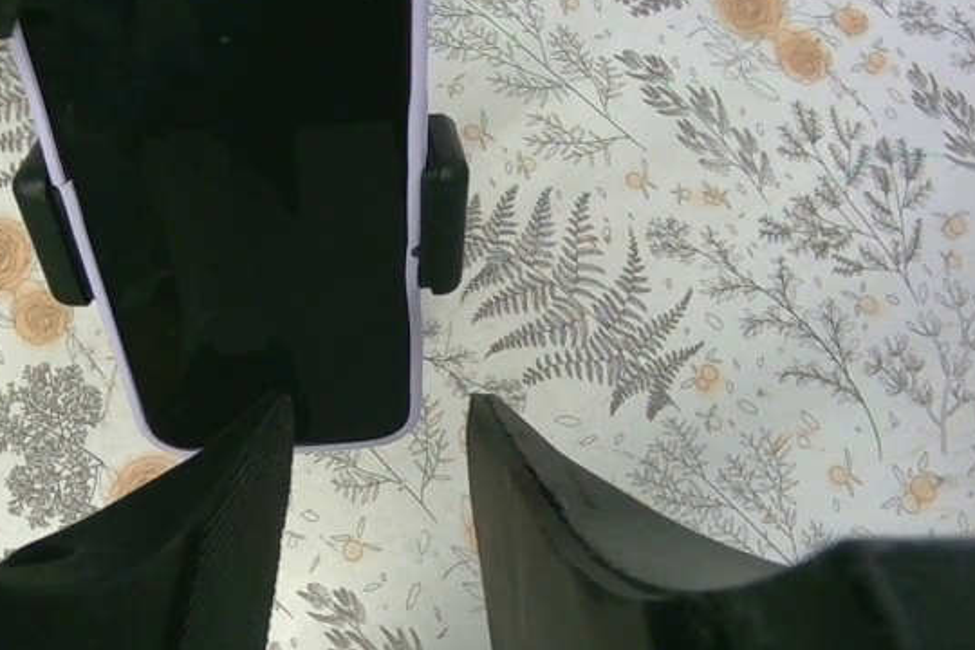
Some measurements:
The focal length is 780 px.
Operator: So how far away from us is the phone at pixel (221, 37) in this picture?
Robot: ~13.9 centimetres
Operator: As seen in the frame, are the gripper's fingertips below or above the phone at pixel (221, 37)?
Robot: Below
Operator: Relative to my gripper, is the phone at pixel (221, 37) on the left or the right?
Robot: Left
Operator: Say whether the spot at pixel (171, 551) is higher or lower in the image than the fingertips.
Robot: Lower
